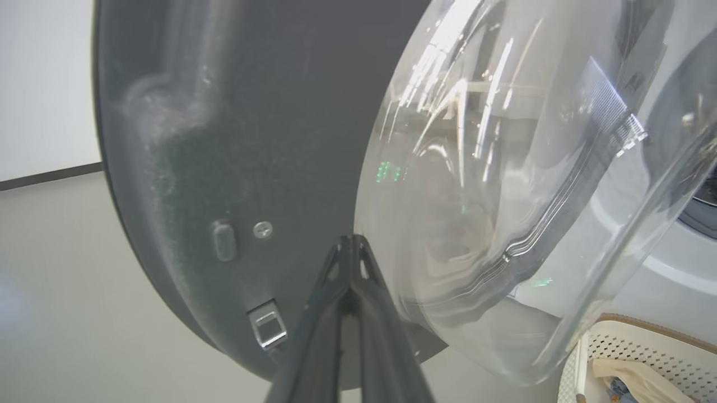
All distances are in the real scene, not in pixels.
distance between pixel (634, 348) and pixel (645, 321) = 4 centimeters
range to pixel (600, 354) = 41 centimeters
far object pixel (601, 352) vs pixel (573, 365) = pixel (601, 352)
